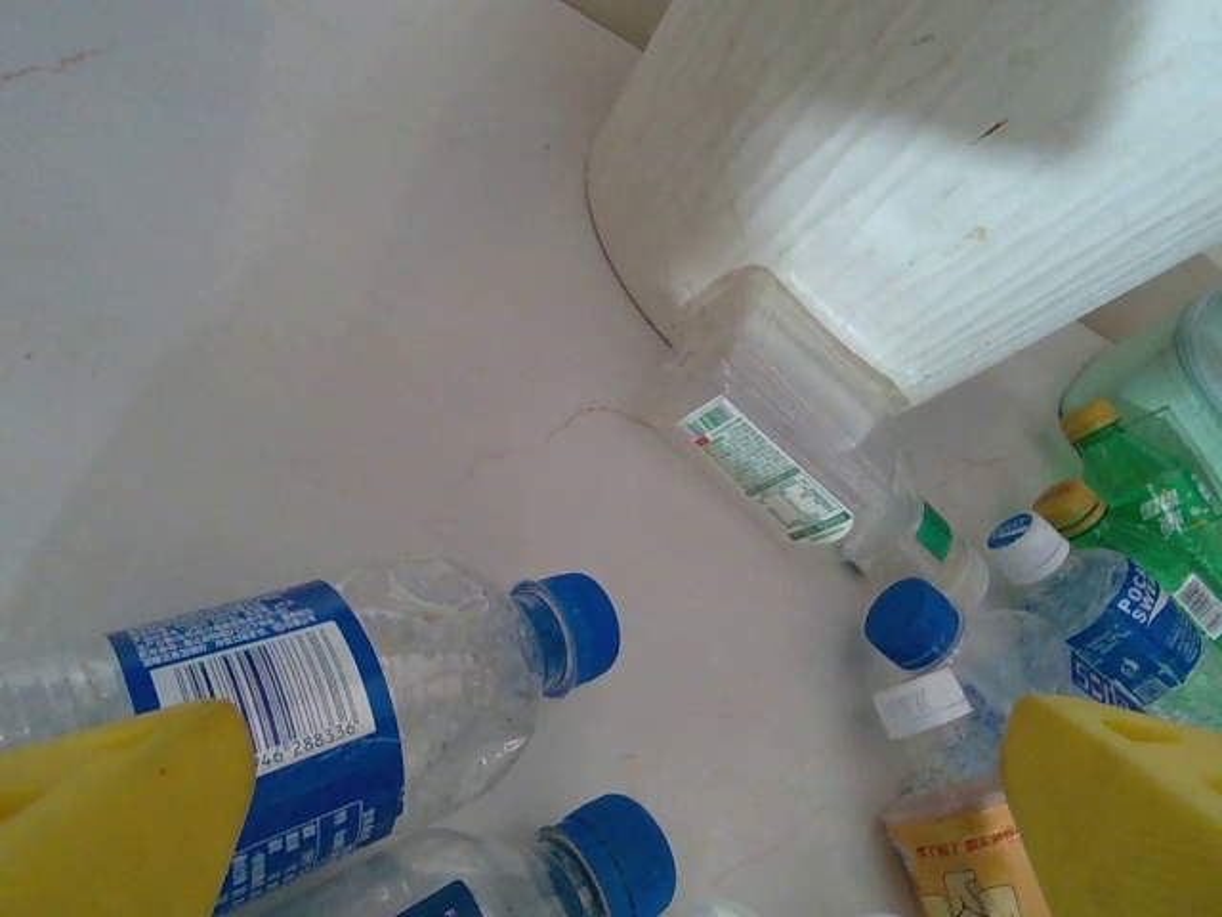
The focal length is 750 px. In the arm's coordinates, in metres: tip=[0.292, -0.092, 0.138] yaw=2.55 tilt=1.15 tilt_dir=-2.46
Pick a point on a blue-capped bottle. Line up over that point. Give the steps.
Blue-capped bottle: pixel (388, 686)
Going straight down, the gripper lands at: (405, 832)
Error right in the picture ≈ -0.013 m
Error up in the picture ≈ 0.024 m
Picture right, in the arm's axes = (cos(yaw), sin(yaw)) = (cos(2.55), sin(2.55)) = (-0.830, 0.558)
Picture up, in the arm's axes = (-sin(yaw), cos(yaw)) = (-0.558, -0.830)
Move = error right × picture right + error up × picture up = -0.013 × (-0.830, 0.558) + 0.024 × (-0.558, -0.830) = (-0.003, -0.027) m
New position = tip + move = (0.292, -0.092) + (-0.003, -0.027) = (0.289, -0.119) m
Distance to move = √((-0.003)² + (-0.027)²) = 0.027 m
Lined up before moving (within 0.02 m)? 0.027 ≥ 0.02, so no
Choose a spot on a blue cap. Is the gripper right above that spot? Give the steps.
Blue cap: pixel (913, 625)
Going straight down, the gripper lands at: (405, 832)
Error right in the picture ≈ 0.182 m
Error up in the picture ≈ 0.084 m
Picture right, in the arm's axes = (cos(yaw), sin(yaw)) = (cos(2.55), sin(2.55)) = (-0.830, 0.558)
Picture up, in the arm's axes = (-sin(yaw), cos(yaw)) = (-0.558, -0.830)
Move = error right × picture right + error up × picture up = 0.182 × (-0.830, 0.558) + 0.084 × (-0.558, -0.830) = (-0.198, 0.032) m
New position = tip + move = (0.292, -0.092) + (-0.198, 0.032) = (0.094, -0.060) m
Distance to move = √((-0.198)² + 0.032²) = 0.201 m
Lined up (within 0.02 m)? 0.201 ≥ 0.02, so no
